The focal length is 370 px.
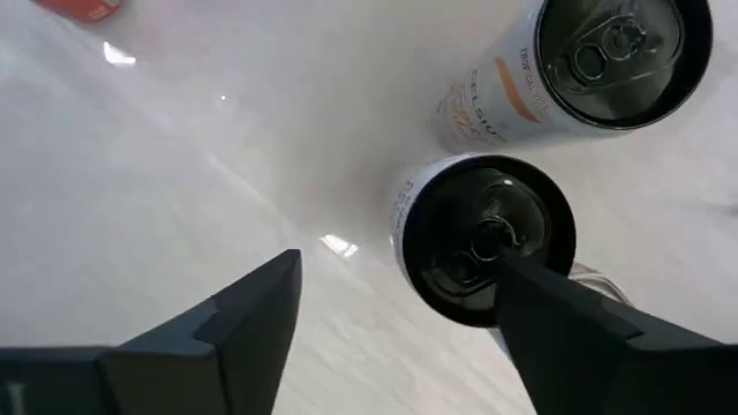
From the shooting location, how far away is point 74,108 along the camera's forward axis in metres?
0.261

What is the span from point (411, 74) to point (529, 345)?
229 mm

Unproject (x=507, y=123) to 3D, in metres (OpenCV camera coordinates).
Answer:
(0.057, -0.034, 0.153)

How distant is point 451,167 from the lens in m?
0.115

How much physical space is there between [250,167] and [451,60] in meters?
0.166

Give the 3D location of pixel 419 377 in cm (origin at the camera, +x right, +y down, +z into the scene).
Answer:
(3.7, 12.9, 28.2)

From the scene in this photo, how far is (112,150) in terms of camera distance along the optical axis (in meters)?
0.264

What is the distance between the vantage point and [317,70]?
0.265 m

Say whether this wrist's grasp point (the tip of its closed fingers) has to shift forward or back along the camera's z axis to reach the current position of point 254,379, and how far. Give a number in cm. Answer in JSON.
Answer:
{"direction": "back", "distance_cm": 3.7}

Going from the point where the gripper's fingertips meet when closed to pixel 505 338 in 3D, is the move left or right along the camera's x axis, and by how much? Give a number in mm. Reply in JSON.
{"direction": "right", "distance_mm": 25}

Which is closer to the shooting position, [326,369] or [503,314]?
[503,314]

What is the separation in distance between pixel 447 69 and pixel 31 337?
363 millimetres

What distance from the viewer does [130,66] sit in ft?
0.853

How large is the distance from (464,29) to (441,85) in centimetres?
4.5

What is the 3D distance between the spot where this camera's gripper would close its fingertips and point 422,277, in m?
0.008

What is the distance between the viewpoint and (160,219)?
26.8cm

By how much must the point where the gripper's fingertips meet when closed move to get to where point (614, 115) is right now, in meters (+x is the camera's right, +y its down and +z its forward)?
(0.066, -0.047, 0.007)

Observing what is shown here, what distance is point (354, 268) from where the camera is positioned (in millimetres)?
275

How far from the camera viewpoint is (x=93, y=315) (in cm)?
27.2

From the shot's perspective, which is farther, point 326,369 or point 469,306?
point 326,369

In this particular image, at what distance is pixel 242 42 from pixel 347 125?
0.093m

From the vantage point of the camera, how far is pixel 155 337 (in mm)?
60

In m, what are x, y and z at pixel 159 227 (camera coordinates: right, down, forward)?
(-0.152, 0.015, 0.269)

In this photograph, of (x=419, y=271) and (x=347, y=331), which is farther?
(x=347, y=331)

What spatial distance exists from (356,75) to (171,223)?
6.71 inches
